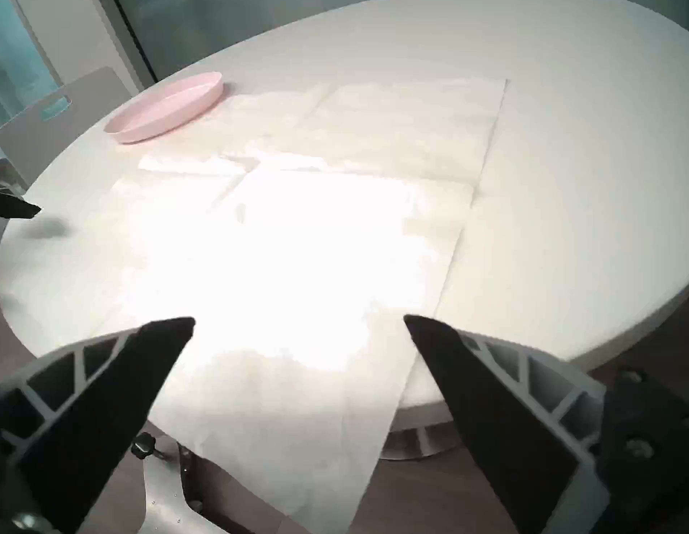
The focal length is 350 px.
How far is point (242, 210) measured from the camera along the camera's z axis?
229 millimetres

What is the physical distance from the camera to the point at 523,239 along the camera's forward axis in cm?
16.3

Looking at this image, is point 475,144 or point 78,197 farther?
point 78,197

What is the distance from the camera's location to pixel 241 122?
0.346 metres

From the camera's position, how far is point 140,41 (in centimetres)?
106.0

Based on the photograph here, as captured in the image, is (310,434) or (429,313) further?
(429,313)

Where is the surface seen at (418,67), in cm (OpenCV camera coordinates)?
(7.9, -20.3, 34.1)

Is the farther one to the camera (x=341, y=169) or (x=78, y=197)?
(x=78, y=197)

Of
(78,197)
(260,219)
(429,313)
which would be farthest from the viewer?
(78,197)

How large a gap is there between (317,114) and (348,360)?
0.249 m

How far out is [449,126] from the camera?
9.67 inches

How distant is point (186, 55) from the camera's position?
3.512 ft

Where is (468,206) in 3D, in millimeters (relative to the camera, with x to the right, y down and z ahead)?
(65, -31, 184)

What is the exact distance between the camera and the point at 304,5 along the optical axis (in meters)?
0.871

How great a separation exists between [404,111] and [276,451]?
255 mm

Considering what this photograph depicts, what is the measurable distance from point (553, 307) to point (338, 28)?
61.3 cm

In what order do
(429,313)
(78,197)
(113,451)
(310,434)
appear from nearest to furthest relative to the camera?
(113,451)
(310,434)
(429,313)
(78,197)

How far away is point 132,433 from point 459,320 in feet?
0.384

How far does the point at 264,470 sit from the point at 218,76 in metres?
0.508

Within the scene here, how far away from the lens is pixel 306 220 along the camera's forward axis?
20.6 cm

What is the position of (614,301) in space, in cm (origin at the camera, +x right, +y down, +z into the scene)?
(10.5, 1.5, 13.2)

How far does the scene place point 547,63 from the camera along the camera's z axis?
28.5 centimetres

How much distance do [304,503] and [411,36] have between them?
0.495 m
